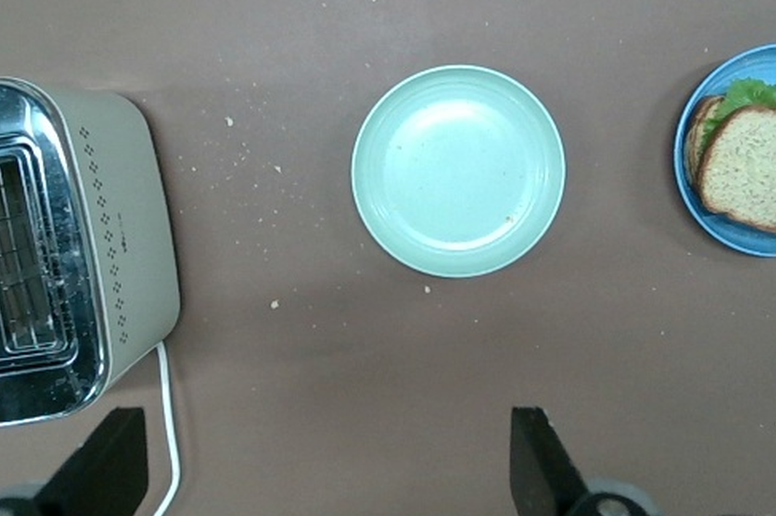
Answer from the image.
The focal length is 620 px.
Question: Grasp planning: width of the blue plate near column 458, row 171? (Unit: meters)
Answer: About 0.20 meters

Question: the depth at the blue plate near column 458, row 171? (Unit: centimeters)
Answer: About 60 centimeters

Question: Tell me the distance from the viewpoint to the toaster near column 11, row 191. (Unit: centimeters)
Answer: About 46 centimeters

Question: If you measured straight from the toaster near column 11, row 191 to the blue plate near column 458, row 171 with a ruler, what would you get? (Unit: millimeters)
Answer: About 378 millimeters

